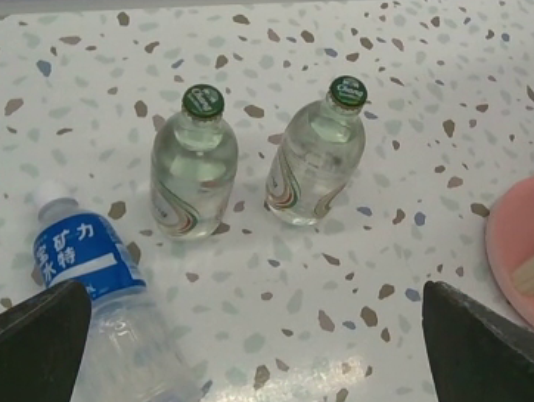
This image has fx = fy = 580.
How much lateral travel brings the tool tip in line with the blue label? left: 5.5 inches
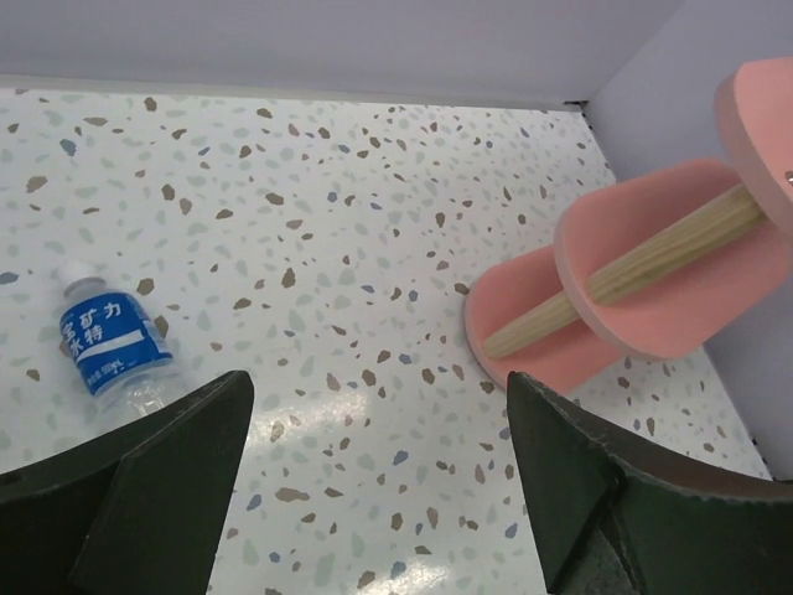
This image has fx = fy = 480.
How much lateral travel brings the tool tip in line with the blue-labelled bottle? left: 8.4 inches
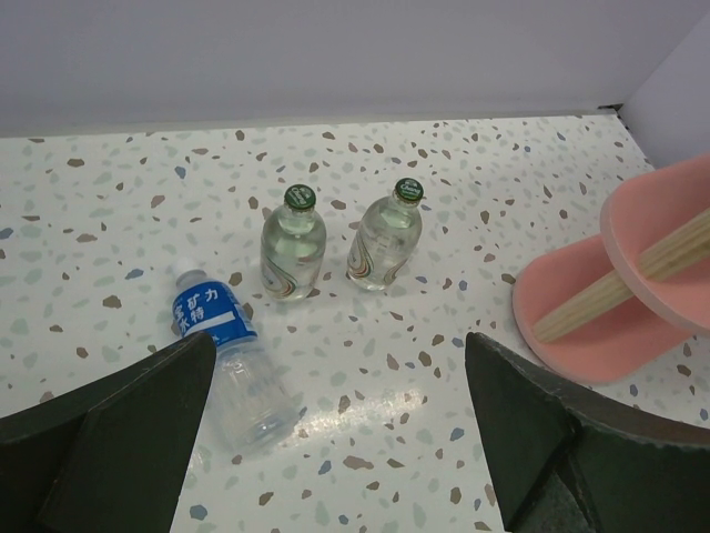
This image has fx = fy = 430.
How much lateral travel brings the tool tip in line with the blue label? left: 5.5 inches
